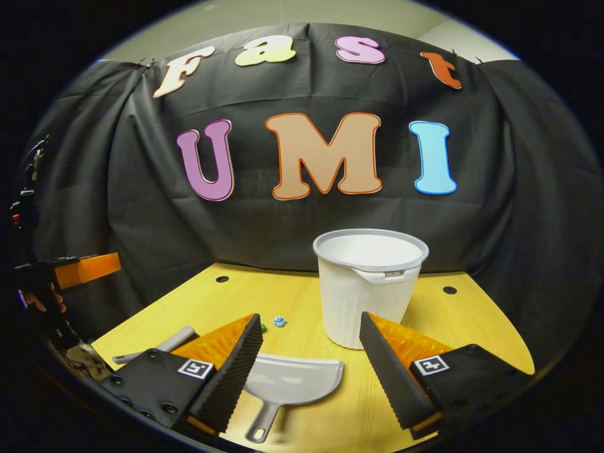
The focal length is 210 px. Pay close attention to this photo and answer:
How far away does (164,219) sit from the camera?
646 millimetres

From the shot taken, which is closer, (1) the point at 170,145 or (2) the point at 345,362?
(2) the point at 345,362

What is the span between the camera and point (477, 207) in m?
0.513

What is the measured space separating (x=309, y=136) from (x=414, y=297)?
25.57 inches

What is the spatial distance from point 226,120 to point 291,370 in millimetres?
759

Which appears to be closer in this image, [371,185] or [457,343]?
[457,343]

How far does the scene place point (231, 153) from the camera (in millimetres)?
605

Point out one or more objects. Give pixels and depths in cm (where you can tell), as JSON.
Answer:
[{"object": "dustpan", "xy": [290, 385]}, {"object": "white plastic bin", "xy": [367, 283], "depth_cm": 28.0}]

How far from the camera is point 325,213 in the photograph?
0.641 metres

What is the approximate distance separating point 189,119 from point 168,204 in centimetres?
36.8

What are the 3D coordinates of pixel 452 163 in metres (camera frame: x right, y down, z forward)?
(0.503, -0.246, 0.511)

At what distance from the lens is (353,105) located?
523 mm

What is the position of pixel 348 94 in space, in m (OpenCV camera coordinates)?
(0.146, -0.492, 0.514)

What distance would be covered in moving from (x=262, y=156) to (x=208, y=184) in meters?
0.215

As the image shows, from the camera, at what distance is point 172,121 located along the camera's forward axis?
0.514 m

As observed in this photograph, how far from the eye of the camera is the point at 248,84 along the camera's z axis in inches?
21.02

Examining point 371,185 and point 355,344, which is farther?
point 371,185

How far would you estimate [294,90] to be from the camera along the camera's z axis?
53.2cm
